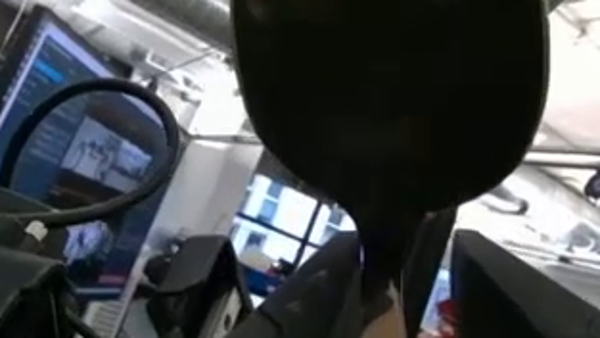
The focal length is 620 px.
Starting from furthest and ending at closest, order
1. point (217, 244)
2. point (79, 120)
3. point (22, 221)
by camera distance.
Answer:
point (79, 120), point (217, 244), point (22, 221)

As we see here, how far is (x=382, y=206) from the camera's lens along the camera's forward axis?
10.0 cm

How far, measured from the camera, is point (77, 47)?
3.021 ft

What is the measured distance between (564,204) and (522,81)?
533.7cm

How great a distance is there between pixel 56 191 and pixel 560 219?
186.14 inches

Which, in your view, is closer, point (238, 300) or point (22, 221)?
point (22, 221)

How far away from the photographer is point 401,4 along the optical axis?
8.6 cm

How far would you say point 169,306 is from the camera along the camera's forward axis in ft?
0.719

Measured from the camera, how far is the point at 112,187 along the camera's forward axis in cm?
115.5

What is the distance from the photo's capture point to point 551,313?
7.1 cm

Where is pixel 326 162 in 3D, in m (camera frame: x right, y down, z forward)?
(0.004, -0.001, 0.099)

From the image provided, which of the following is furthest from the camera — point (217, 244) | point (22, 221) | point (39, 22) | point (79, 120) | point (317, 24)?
point (79, 120)

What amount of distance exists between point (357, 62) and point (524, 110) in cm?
2.5

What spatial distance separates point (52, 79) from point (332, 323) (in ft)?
2.952

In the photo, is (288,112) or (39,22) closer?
(288,112)

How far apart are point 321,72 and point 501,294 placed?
0.135 ft

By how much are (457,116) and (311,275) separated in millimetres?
31

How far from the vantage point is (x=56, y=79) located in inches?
35.38

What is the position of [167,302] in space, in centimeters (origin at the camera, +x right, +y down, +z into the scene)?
(-4.5, 4.6, 22.0)

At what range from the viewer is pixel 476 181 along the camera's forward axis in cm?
9.3

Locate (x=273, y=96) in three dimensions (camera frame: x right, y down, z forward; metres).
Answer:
(-0.004, -0.011, 0.098)

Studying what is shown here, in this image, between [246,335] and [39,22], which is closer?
[246,335]

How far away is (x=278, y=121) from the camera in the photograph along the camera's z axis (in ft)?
0.325
